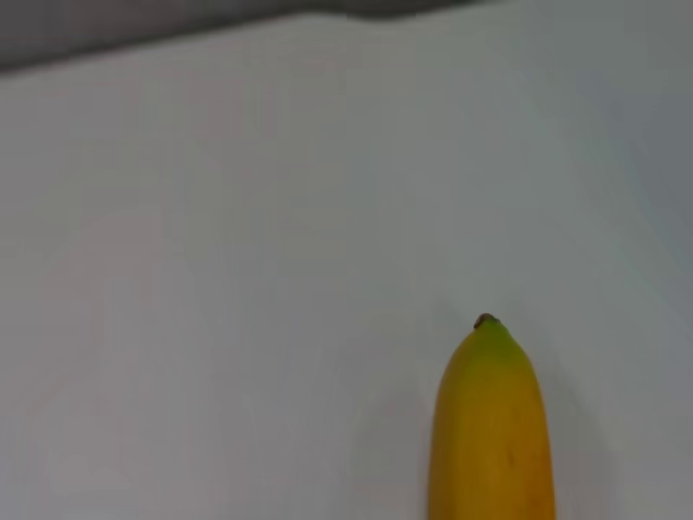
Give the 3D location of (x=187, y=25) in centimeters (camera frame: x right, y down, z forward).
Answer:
(-9.6, -15.1, 42.3)

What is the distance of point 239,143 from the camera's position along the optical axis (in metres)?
0.370

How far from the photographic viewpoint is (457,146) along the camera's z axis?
35.6cm

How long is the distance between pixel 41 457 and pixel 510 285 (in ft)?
0.708

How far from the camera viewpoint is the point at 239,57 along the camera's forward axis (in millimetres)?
410

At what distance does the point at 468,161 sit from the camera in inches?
13.76

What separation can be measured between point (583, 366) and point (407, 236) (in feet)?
0.329

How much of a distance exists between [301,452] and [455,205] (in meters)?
0.145

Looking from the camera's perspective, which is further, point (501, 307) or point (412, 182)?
point (412, 182)

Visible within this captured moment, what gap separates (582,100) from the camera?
36.8 cm

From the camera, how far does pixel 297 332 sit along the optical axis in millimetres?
300

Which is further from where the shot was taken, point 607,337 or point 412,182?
point 412,182

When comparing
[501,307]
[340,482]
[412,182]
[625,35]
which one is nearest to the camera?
[340,482]

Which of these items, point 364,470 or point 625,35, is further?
point 625,35

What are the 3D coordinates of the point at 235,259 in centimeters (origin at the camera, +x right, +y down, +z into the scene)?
(-5.1, -0.2, 32.7)

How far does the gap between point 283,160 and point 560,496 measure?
0.214 m

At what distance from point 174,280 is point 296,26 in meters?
0.195

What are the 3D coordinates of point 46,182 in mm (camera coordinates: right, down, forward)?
(-161, -44, 366)

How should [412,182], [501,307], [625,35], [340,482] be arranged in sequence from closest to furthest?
[340,482]
[501,307]
[412,182]
[625,35]

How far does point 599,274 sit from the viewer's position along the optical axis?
0.304 m

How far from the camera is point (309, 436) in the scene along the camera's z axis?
0.272 m

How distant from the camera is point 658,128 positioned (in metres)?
0.352

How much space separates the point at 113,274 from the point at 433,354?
16.2cm
